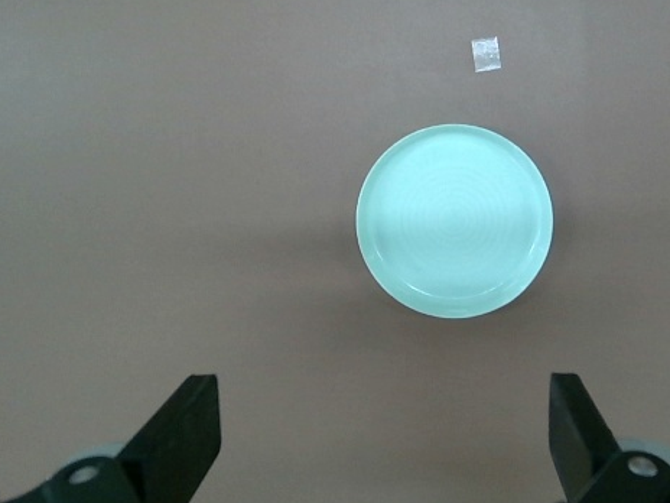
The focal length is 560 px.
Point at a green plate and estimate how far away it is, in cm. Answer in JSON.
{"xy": [455, 213], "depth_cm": 53.4}
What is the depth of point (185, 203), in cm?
54.8
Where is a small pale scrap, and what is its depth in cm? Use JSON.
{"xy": [484, 46], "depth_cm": 51.9}
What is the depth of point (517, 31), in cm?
51.6
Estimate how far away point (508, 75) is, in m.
0.521
